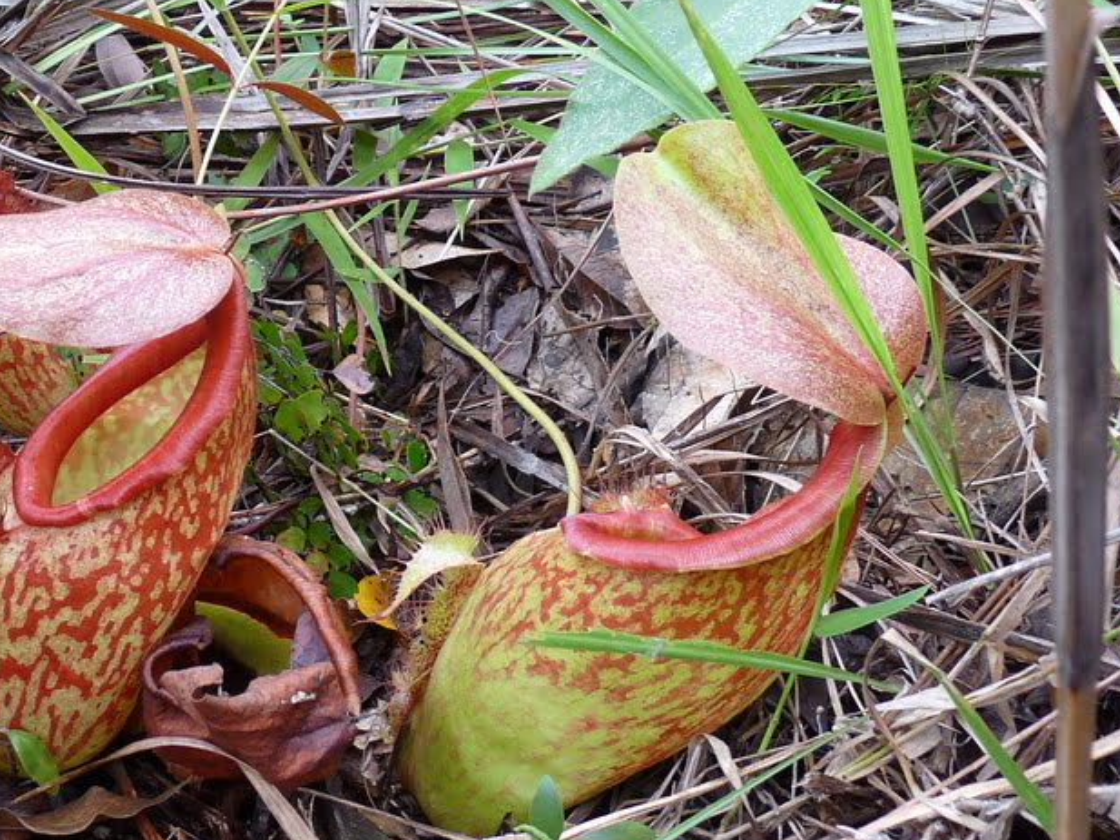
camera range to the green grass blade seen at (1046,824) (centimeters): 32
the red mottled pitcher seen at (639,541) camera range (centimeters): 36
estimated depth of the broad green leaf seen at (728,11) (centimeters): 38
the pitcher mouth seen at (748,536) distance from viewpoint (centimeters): 35
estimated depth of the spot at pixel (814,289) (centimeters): 34
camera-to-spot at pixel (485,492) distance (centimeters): 49
